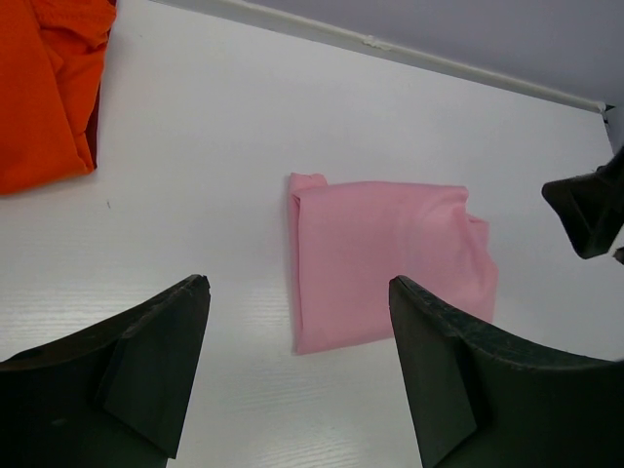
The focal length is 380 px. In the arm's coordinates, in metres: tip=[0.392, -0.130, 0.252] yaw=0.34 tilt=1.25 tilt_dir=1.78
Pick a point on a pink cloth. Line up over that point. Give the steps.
Pink cloth: pixel (361, 234)
Going straight down, the gripper lands at: (214, 333)
Offset right in the picture ≈ 0.144 m
Offset up in the picture ≈ 0.108 m
Picture right, in the arm's axes = (cos(yaw), sin(yaw)) = (cos(0.34), sin(0.34)) = (0.943, 0.333)
Picture up, in the arm's axes = (-sin(yaw), cos(yaw)) = (-0.333, 0.943)
Move = offset right × picture right + offset up × picture up = 0.144 × (0.943, 0.333) + 0.108 × (-0.333, 0.943) = (0.100, 0.150) m
New position = tip + move = (0.392, -0.130) + (0.100, 0.150) = (0.492, 0.020) m
Distance to move = √(0.100² + 0.150²) = 0.180 m
Already lined up (within 0.02 m)? 0.180 ≥ 0.02, so no
